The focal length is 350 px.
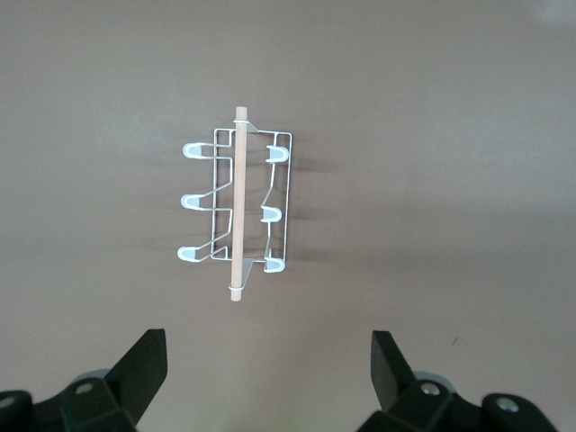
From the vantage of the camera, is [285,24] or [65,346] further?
[65,346]

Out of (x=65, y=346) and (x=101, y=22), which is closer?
(x=101, y=22)

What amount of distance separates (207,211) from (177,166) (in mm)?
92

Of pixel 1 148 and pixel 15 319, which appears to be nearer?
pixel 1 148

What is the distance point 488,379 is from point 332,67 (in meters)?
0.66

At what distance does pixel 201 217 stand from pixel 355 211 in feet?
0.91

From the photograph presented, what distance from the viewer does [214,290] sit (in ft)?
2.11

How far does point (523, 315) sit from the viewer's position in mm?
656

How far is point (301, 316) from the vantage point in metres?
0.65

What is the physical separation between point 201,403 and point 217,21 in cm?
69.9

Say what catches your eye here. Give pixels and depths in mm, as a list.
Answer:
- cup holder [238, 211]: 448 mm

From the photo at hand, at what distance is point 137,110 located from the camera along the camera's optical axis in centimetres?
59.1

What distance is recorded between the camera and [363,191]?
616 millimetres

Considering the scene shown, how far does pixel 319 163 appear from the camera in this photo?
0.61 meters

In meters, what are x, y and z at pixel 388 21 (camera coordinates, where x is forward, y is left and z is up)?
(0.572, -0.161, 0.328)

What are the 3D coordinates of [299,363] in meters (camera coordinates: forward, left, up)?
(0.669, -0.016, -0.275)

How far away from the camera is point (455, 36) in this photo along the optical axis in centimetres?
57.6

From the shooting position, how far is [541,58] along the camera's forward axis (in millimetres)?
582
